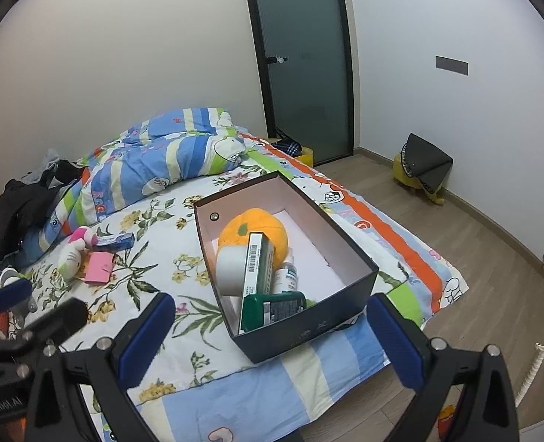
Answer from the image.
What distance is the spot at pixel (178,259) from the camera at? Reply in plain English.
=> The spot at pixel (178,259) appears at a camera distance of 19.6 inches.
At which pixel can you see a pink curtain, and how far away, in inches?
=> The camera can't see the pink curtain from here.
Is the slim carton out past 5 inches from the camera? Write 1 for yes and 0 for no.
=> 1
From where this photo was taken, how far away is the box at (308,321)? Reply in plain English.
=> The image puts the box at (308,321) at a depth of 10.5 inches.
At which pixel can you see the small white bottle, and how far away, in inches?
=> (286,279), 14.5 inches
